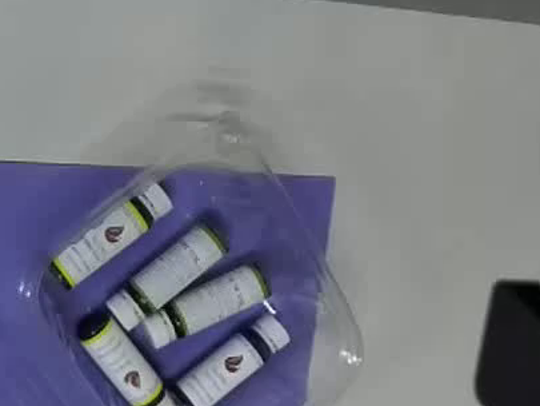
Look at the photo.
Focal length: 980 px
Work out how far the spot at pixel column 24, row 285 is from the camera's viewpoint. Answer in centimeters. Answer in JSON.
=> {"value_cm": 55.8}
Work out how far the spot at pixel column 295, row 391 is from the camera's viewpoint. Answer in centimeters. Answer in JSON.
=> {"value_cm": 65.3}
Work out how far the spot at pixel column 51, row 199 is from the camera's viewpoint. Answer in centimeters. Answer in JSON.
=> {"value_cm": 55.5}
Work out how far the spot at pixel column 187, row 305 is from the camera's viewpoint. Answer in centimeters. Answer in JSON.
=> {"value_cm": 58.5}
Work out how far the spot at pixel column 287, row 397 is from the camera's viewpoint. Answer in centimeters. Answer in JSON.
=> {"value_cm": 65.1}
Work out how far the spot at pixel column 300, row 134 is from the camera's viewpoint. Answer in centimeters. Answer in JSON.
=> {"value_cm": 62.0}
